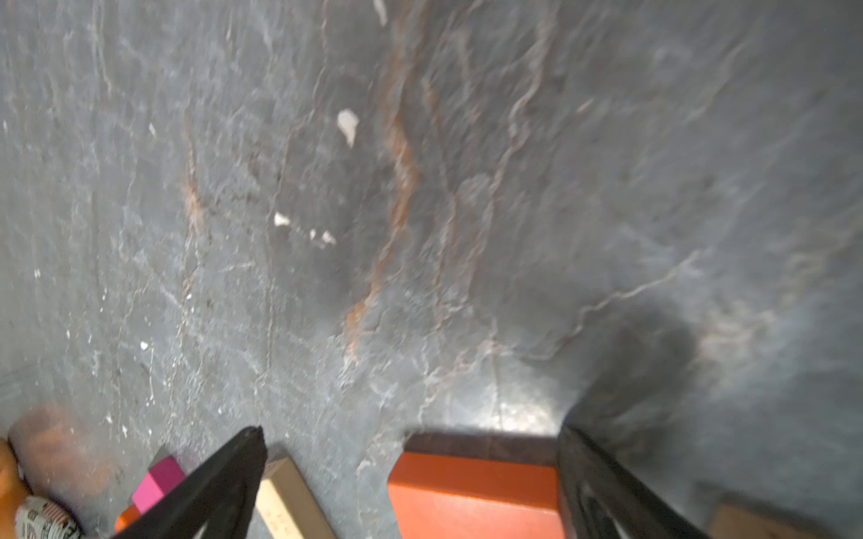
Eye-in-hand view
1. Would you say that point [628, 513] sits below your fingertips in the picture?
Yes.
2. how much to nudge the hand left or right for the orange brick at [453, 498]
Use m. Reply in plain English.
Approximately 0.012 m to the right.
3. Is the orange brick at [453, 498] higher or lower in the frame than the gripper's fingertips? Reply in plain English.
The orange brick at [453, 498] is lower in the frame.
